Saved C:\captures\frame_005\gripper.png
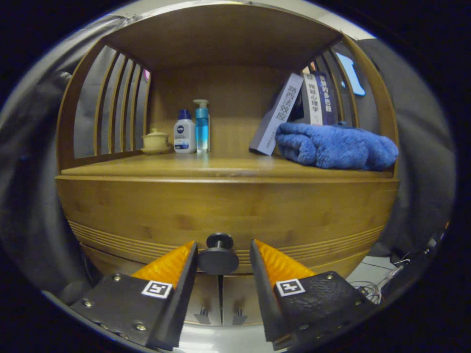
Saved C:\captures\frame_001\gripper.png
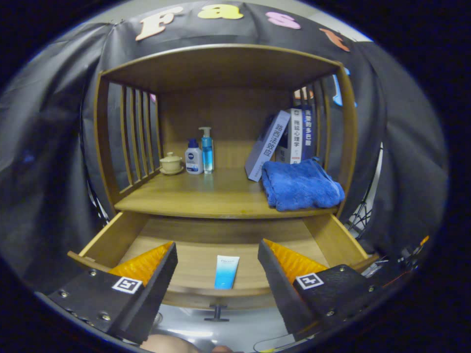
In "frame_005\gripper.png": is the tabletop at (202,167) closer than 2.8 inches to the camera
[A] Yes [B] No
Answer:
B
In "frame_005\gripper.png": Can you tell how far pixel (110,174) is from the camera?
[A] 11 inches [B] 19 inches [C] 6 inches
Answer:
C
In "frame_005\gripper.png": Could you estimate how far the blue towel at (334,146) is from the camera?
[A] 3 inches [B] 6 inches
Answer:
B
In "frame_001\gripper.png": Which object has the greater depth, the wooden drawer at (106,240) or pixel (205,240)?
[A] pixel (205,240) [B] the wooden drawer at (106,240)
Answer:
A
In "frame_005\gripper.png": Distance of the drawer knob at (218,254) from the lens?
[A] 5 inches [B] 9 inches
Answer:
A
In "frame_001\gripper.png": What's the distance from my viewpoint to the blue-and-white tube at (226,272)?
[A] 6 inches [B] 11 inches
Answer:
B
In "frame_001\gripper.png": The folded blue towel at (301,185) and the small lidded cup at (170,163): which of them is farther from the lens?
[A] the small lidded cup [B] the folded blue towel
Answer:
A
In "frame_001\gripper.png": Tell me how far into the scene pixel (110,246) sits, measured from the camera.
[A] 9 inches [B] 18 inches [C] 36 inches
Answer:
A
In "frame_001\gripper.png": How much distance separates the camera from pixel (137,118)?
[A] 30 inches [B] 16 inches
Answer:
B
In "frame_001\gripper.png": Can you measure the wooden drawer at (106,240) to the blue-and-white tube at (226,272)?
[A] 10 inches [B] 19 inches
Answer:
A
